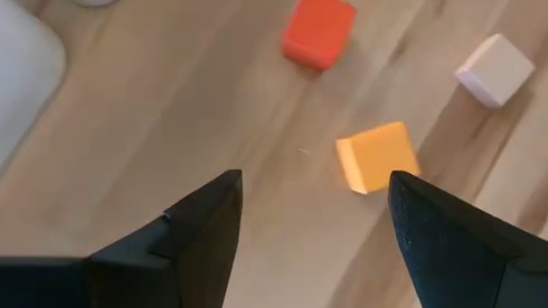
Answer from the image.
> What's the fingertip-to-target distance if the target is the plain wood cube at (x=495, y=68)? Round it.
Distance is 6 inches.
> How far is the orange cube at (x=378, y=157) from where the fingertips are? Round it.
Looks like 3 inches.
